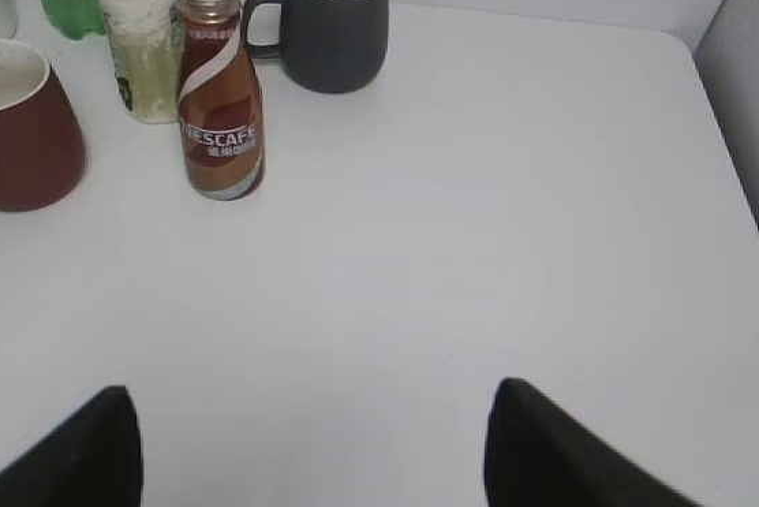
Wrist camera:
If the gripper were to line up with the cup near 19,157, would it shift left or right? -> left
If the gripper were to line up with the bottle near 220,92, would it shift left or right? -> left
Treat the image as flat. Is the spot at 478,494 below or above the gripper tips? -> The spot at 478,494 appears below the gripper tips in the image.
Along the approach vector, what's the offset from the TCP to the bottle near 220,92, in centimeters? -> Around 32.2 centimeters forward.
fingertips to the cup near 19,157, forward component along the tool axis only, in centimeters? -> It's 32.3 centimeters.
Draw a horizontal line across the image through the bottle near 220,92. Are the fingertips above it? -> No.
